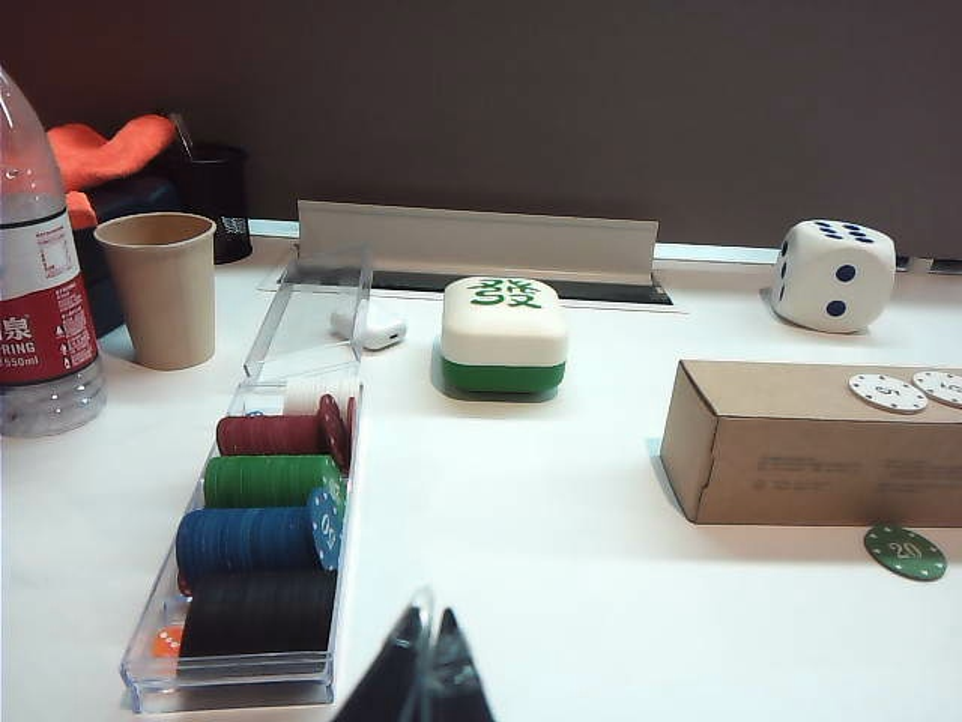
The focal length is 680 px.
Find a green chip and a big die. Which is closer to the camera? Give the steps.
Green chip: pixel (907, 551), depth ≈ 35.6 cm
Big die: pixel (833, 274), depth ≈ 58.7 cm
Depths: 35.6 < 58.7
Closer: green chip
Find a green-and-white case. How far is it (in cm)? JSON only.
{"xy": [502, 336], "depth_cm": 44.4}
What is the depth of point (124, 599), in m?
0.298
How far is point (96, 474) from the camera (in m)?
0.372
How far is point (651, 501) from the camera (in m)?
0.382
